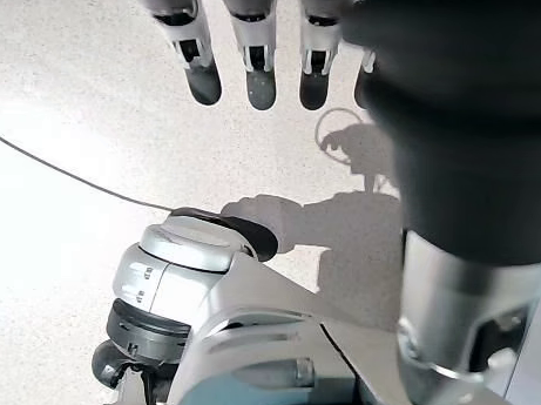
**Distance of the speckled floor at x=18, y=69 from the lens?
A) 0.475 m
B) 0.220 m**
A

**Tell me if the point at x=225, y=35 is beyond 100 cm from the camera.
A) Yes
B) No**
B

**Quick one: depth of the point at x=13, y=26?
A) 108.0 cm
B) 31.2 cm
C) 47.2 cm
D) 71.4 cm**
C

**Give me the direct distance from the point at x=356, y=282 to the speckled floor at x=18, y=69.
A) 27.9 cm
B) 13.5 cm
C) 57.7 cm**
C

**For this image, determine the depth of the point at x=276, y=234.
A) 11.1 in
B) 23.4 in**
B

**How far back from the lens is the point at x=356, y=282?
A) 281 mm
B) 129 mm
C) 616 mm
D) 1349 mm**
C

